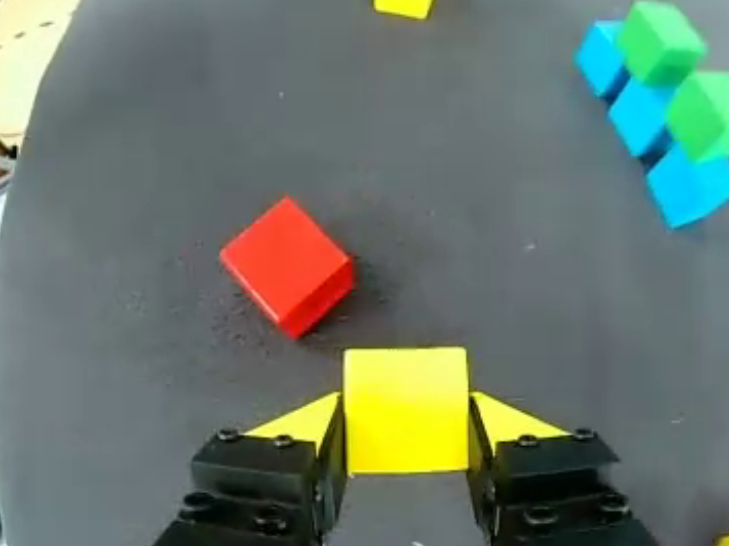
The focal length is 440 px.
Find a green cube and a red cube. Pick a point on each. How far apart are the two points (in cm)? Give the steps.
Green cube: pixel (711, 118), depth ≈ 14.4 cm
Red cube: pixel (296, 276), depth ≈ 12.4 cm
Offset in the image plane ≈ 16.7 cm
Depth offset = 14.4 - 12.4 = 2.0 cm
Total distance = √(offset in the image plane² + depth offset²) = √(16.7² + 2.0²) = 16.8 cm
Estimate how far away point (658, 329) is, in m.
0.163
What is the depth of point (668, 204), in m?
0.182
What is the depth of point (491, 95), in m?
0.200
